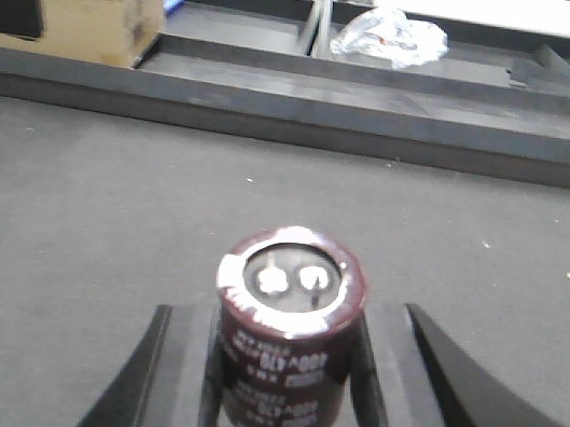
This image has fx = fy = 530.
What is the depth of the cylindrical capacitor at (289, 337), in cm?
10.7
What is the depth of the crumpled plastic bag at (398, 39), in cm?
149.1
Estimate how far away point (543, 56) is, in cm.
166.6
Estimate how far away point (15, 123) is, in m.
0.752
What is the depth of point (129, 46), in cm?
83.5
